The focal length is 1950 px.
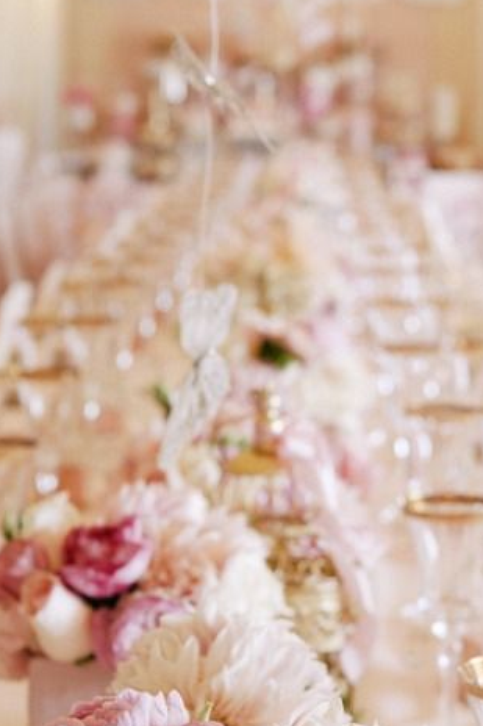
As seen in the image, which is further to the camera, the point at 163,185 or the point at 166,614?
the point at 163,185

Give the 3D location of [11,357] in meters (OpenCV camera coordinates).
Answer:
(-0.46, -0.01, 3.97)

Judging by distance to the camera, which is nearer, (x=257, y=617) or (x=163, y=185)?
(x=257, y=617)

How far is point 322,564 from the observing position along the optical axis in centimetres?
175

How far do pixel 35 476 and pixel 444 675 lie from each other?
0.66 metres

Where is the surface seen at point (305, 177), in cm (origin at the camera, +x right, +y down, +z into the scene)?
(22, -63, 665)

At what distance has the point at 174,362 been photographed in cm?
398

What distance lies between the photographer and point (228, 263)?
3981mm

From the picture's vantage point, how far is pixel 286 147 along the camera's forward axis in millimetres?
8928

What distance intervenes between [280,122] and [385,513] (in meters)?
7.97

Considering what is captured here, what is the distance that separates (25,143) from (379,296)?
8.75 m

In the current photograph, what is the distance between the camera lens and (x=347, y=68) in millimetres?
12329

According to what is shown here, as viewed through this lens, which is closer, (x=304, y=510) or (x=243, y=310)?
(x=304, y=510)

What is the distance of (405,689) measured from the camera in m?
2.04

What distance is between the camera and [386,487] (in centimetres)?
304

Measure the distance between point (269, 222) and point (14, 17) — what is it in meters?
8.11

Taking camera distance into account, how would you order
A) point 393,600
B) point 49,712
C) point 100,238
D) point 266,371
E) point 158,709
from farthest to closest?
point 100,238, point 266,371, point 393,600, point 49,712, point 158,709

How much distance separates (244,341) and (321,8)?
801cm

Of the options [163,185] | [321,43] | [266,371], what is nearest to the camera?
[266,371]

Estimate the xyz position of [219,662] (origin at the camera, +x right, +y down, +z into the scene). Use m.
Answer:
(-0.01, 0.18, 1.17)

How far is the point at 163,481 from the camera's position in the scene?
2.01 meters

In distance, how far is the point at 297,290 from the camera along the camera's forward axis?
11.2ft

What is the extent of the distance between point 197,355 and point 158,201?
6.12 metres
